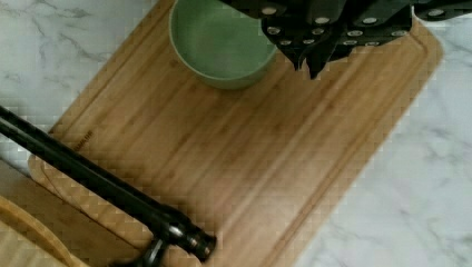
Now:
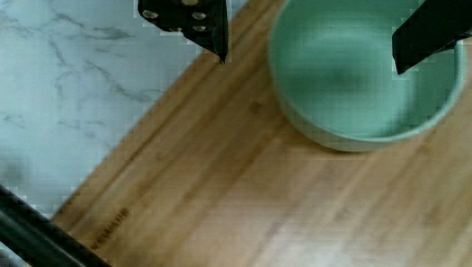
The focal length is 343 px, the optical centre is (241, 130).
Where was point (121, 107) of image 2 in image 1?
[86, 66]
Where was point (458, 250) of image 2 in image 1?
[291, 147]
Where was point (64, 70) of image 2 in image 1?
[44, 41]
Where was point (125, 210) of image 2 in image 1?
[90, 132]
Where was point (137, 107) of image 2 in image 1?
[96, 65]
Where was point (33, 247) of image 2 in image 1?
[33, 143]
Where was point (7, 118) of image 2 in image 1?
[7, 76]
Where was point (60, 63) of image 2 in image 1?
[41, 36]
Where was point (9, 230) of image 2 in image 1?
[19, 135]
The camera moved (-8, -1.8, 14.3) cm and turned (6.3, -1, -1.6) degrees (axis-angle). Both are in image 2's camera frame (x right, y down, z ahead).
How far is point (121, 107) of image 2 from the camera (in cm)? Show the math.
Match in image 1: (86, 66)
Lens distortion: small
Without the rotation = (86, 66) rotated by (-6.3, 1, 1.6) degrees = (97, 101)
Parallax in x = 97 - 121 = -24 px
Pixels from centre = 97 - 241 = -144 px
Depth = (focal length * move right - pixels from centre * move ahead) / parallax = (343 * (-8) - (-144) * 14.3) / (-24) = (-2744 - (-2059.2)) / (-24) = -684.8 / (-24) = 28.5 cm
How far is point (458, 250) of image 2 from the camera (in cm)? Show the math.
Match in image 1: (291, 147)
Lens distortion: small
Without the rotation = (291, 147) rotated by (-6.3, 1, 1.6) degrees = (297, 187)
Parallax in x = 297 - 458 = -161 px
Pixels from centre = 297 - 241 = 56 px
Depth = (focal length * move right - pixels from centre * move ahead) / parallax = (343 * (-8) - 56 * 14.3) / (-161) = (-2744 - 800.8) / (-161) = -3544.8 / (-161) = 22.0 cm
